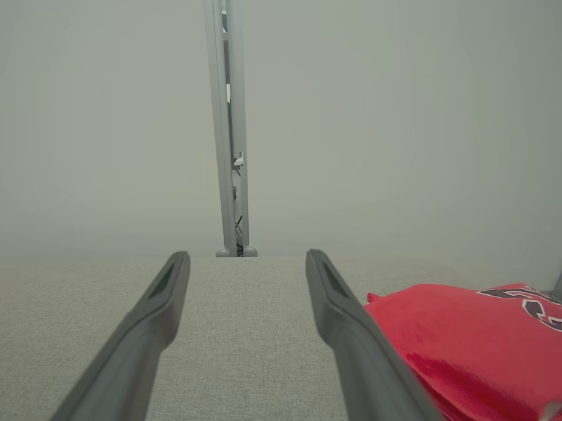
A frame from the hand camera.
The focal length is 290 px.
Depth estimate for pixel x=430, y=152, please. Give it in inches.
~29.8 in.
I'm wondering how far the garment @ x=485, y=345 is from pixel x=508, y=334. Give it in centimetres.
~2.6 cm.
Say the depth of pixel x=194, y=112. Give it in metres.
~0.690 m.
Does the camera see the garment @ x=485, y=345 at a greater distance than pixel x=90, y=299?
No.
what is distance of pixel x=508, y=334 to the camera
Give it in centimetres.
~25.9 cm.
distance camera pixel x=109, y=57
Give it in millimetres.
~632 mm.
